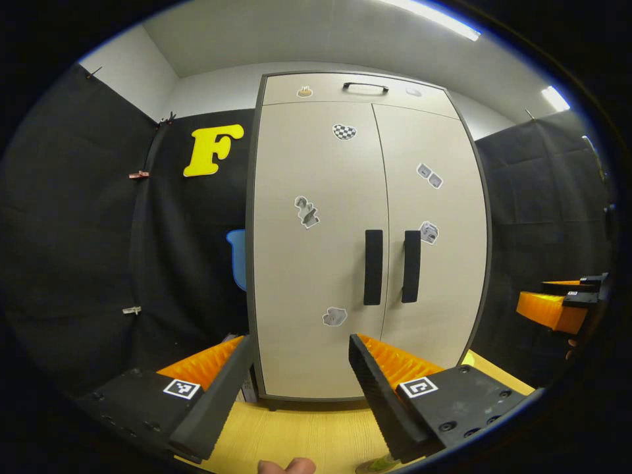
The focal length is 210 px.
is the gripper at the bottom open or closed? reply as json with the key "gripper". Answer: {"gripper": "open"}
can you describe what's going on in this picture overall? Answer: a gripper with orange finger pads is facing a pale two-door cabinet with dark handles and a few stickers on it. black cloth hangs on both sides, with a yellow letter f on the left. there's a light wood surface below and ceiling lights above.
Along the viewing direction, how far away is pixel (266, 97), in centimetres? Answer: 40.0 cm
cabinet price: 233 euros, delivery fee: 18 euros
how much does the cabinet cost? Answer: the cabinet costs 233 euros.
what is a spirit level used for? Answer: it's used to check whether a surface is perfectly horizontal or vertical.
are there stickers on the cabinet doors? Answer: yes, there are several
